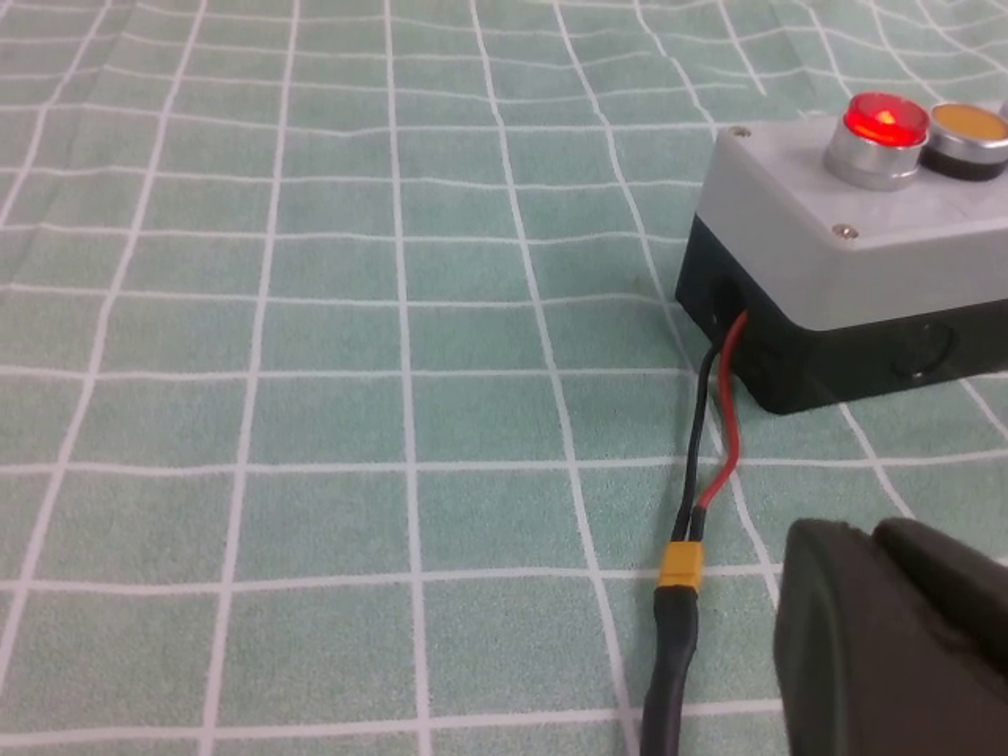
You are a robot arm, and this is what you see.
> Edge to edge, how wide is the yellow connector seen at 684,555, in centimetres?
1.1 cm
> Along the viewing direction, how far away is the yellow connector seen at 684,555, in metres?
0.266 m
